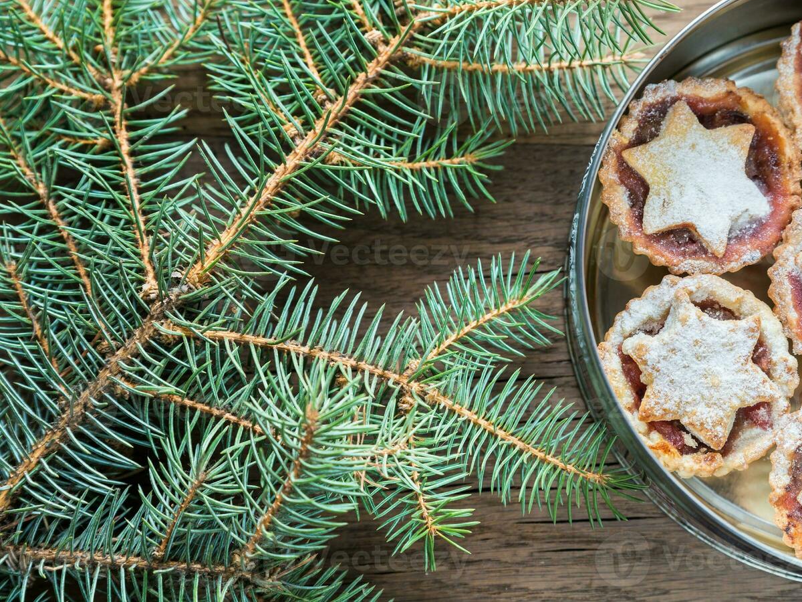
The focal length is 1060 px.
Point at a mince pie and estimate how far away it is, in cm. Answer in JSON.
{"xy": [701, 176], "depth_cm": 38.1}
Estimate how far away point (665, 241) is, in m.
0.39
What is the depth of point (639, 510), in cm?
39.4
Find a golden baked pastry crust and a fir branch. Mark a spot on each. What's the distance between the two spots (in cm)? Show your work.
Golden baked pastry crust: at (739, 239), depth ~ 39.1 cm
Fir branch: at (400, 383), depth ~ 33.0 cm
Difference across the image ~ 12.8 cm
Depth difference = 39.1 - 33.0 = 6.1 cm
Distance = sqrt(difference across the image**2 + depth difference**2) = sqrt(12.8**2 + 6.1**2) = 14.2 cm
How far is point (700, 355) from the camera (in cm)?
37.6
